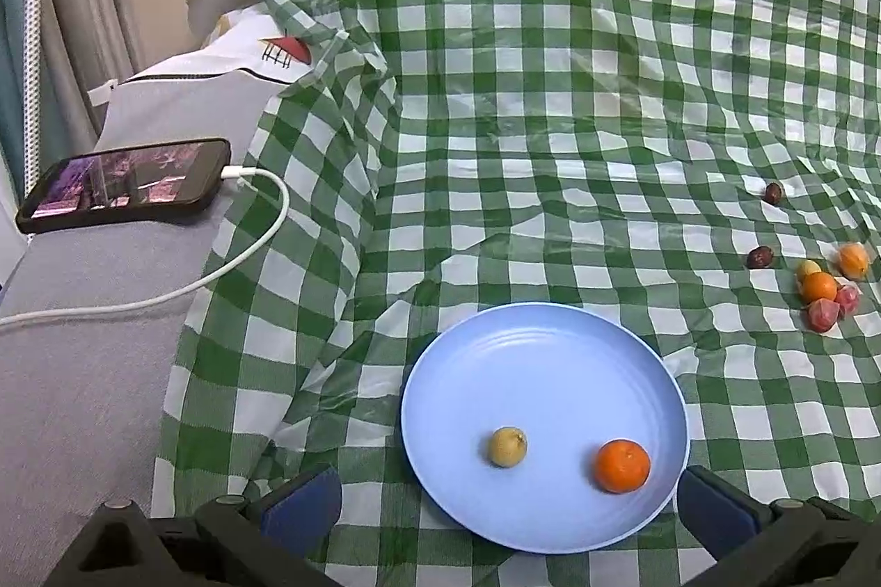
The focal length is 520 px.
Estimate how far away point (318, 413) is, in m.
0.350
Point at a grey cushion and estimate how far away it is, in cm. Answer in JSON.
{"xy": [76, 332], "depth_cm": 19.8}
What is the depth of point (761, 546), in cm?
7.7
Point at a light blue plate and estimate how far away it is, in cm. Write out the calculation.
Pixel: (543, 359)
Edge pixels: (401, 428), (686, 428)
Size in the image = 686 - 401 = 285 px
True size: about 19.6 cm
Depth = focal length * true size / size in the image = 520 * 19.6 / 285 = 35.8 cm
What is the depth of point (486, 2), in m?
0.529
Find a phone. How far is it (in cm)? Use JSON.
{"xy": [129, 183], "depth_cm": 25.5}
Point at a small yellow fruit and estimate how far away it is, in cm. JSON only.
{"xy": [507, 447], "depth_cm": 32.9}
